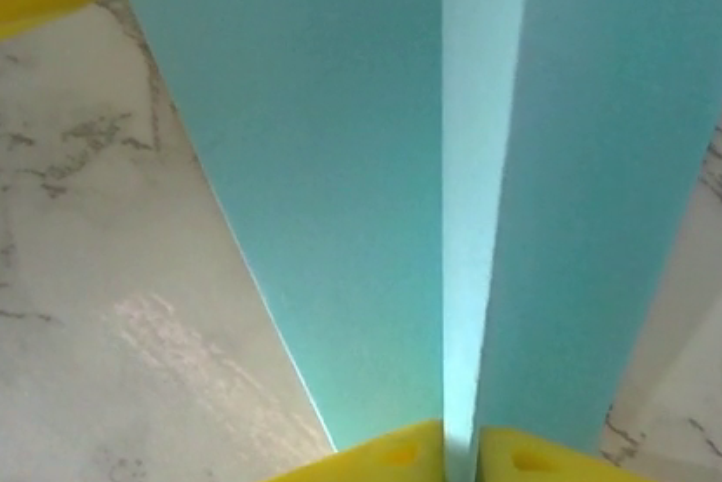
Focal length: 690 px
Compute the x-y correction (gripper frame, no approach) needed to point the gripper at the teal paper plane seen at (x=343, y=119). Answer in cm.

Go 1.8 centimeters left and 4.0 centimeters up.

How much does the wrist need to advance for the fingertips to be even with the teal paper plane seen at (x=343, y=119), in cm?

Looks like 2.4 centimeters.

